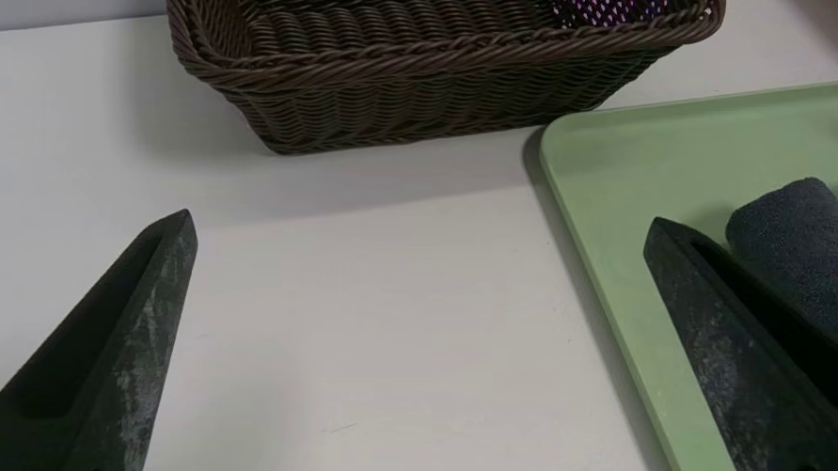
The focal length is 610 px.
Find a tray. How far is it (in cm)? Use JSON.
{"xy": [679, 160], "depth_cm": 39.1}
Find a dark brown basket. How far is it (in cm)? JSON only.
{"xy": [387, 25], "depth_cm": 44.7}
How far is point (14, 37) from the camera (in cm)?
45.3
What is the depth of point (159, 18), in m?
0.469
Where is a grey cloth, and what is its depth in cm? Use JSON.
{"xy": [797, 237], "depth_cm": 30.5}
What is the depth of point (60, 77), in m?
0.430
